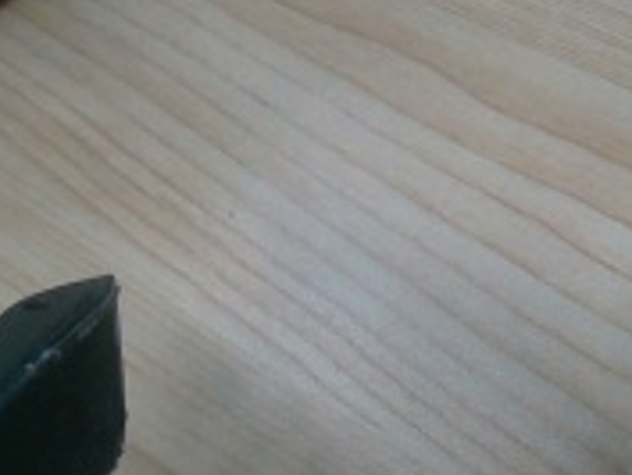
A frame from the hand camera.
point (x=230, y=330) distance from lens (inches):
5
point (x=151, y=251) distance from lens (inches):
5
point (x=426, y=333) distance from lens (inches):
5
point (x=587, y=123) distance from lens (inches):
6
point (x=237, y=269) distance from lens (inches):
5
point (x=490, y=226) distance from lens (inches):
5
